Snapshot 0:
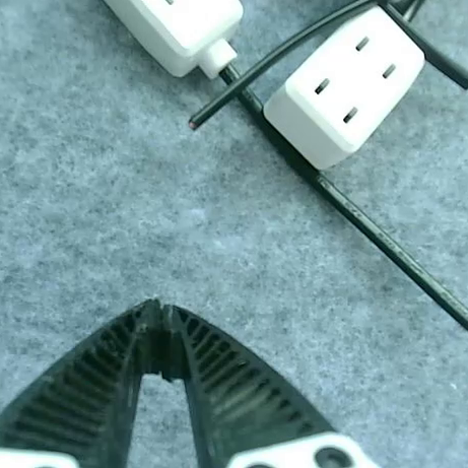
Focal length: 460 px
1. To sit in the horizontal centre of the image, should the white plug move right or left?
Left.
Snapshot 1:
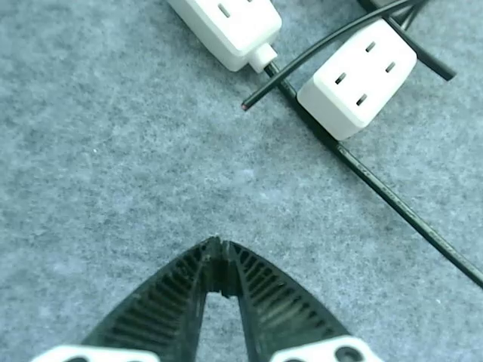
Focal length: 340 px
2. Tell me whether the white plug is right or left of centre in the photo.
Right.
